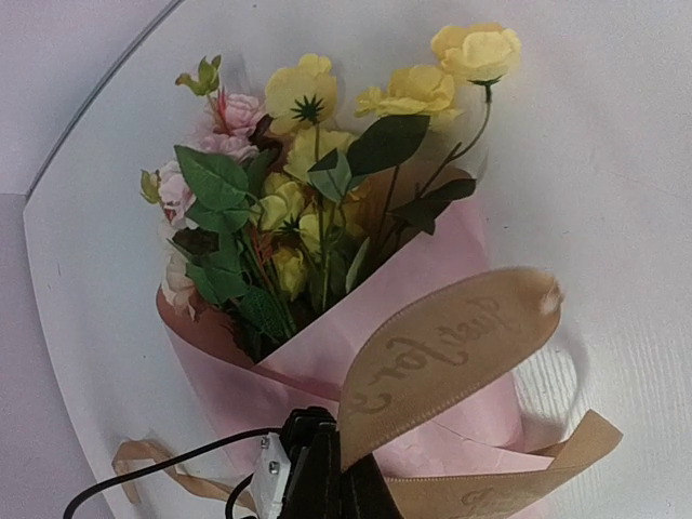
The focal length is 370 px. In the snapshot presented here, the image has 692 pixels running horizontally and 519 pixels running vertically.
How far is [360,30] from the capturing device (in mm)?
259

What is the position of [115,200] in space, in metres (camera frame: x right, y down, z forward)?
(-0.275, -0.074, 0.400)

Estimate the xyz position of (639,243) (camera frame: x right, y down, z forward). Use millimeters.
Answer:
(195, -11, 187)

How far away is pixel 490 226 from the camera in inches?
9.05

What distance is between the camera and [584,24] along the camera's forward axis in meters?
0.19

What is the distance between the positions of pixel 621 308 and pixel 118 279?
0.50 m

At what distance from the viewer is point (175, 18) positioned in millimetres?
352

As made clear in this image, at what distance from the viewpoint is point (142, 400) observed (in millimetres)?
399

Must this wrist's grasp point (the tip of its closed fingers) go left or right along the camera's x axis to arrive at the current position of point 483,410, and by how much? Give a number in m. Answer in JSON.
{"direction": "right", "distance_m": 0.084}

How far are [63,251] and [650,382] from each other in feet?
2.34

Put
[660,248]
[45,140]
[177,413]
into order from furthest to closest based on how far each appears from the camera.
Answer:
[45,140] > [177,413] > [660,248]

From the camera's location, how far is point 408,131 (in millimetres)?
203

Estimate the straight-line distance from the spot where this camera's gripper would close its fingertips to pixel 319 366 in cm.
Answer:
14.0

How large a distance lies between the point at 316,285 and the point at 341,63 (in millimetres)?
175

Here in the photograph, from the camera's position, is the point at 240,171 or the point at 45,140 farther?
the point at 45,140

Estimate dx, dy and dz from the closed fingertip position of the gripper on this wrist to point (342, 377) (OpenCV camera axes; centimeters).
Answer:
(0.0, 2.3, 13.4)

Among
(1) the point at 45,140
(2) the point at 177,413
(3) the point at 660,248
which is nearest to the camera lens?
(3) the point at 660,248

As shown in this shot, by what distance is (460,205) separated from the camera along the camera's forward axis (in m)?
0.20

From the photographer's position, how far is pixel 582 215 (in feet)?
0.67

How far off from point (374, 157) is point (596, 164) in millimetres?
147

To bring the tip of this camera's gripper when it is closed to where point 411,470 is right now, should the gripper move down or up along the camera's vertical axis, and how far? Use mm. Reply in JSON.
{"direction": "down", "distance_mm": 89}

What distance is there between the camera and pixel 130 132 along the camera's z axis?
1.265 feet

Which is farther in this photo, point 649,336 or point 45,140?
point 45,140

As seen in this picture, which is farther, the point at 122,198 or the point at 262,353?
the point at 122,198

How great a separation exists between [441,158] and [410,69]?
0.209 feet

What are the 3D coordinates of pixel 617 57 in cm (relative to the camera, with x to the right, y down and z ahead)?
(19.3, -14.0, 18.0)

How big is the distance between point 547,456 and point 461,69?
0.846 ft
